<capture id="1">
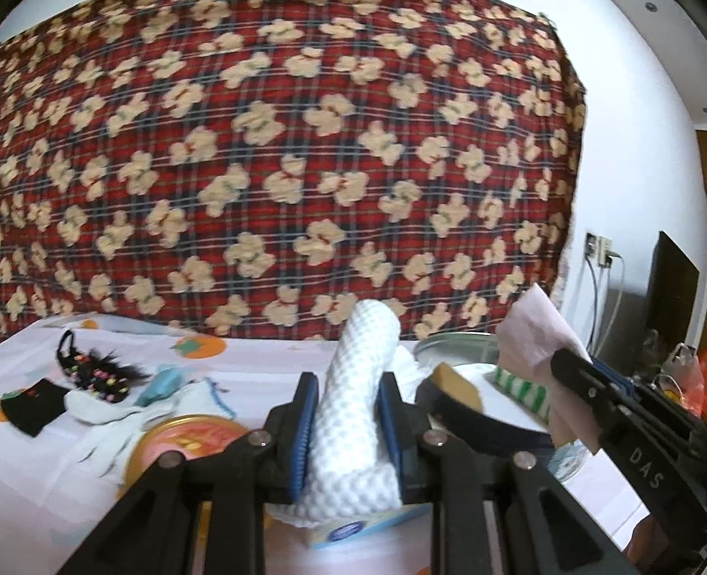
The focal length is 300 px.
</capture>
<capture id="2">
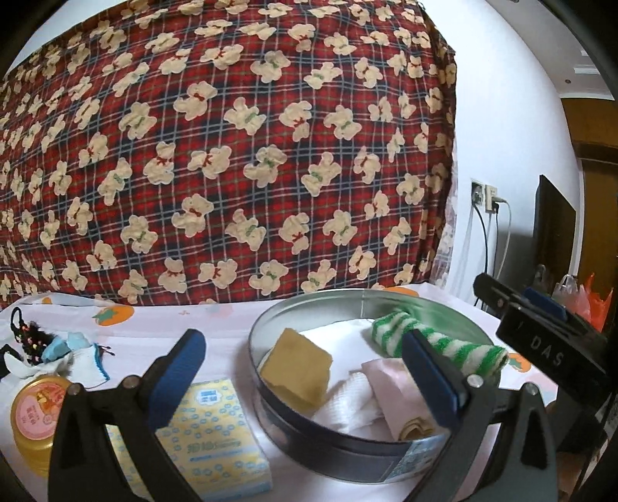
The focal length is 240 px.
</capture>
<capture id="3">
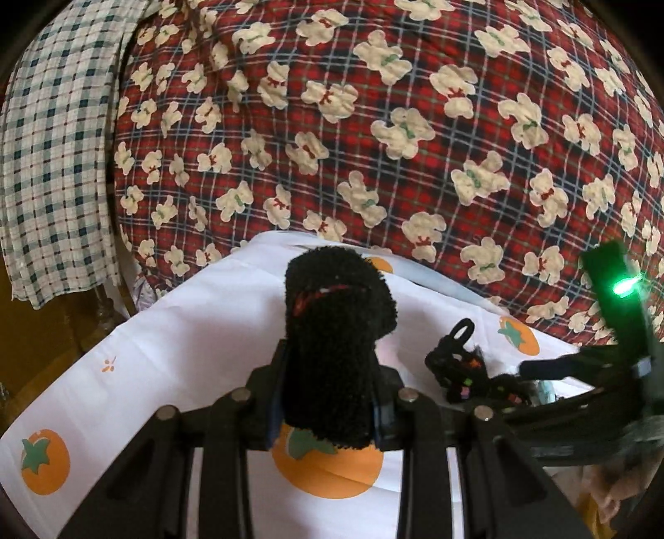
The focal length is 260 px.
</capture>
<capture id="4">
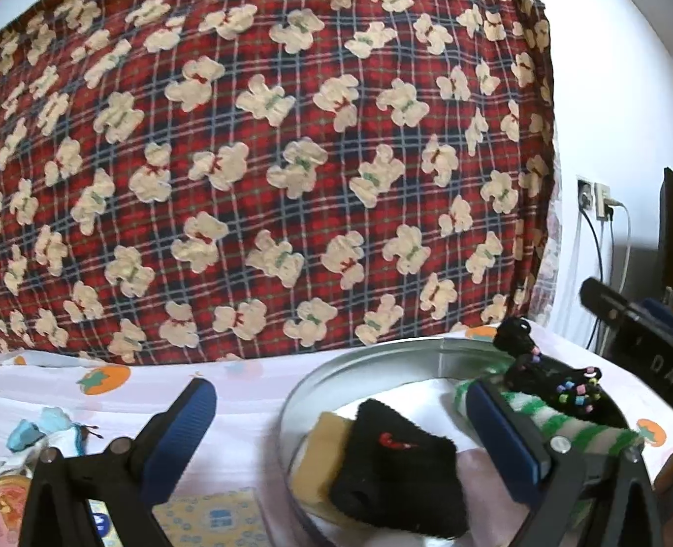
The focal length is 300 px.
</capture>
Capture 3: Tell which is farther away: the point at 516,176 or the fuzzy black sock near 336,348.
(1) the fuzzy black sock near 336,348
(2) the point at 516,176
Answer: 2
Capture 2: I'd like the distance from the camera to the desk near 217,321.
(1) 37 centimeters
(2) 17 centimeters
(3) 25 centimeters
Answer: 1
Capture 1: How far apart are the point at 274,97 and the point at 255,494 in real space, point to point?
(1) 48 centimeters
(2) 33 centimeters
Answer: 1
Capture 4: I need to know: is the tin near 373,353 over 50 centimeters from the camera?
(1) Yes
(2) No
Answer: 2
